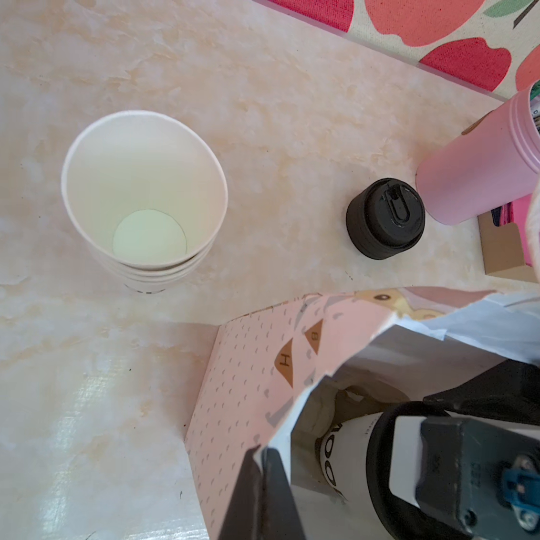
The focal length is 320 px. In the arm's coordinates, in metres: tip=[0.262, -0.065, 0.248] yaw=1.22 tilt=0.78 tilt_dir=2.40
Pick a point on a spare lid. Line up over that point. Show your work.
Spare lid: at (385, 218)
Going straight down, the gripper lands at: (177, 394)
Error right in the image ≈ 0.222 m
Error up in the image ≈ 0.180 m
Image right, in the arm's axes = (cos(yaw), sin(yaw)) = (cos(1.22), sin(1.22)) = (0.344, 0.939)
Image up, in the arm's axes = (-sin(yaw), cos(yaw)) = (-0.939, 0.344)
Move = error right × image right + error up × image up = 0.222 × (0.344, 0.939) + 0.180 × (-0.939, 0.344) = (-0.093, 0.270) m
Goal = tip + move = (0.262, -0.065) + (-0.093, 0.270) = (0.169, 0.205) m
Length of the move = √((-0.093)² + 0.270²) = 0.286 m
Lined up before the move (within 0.02 m)? 0.286 ≥ 0.02, so no
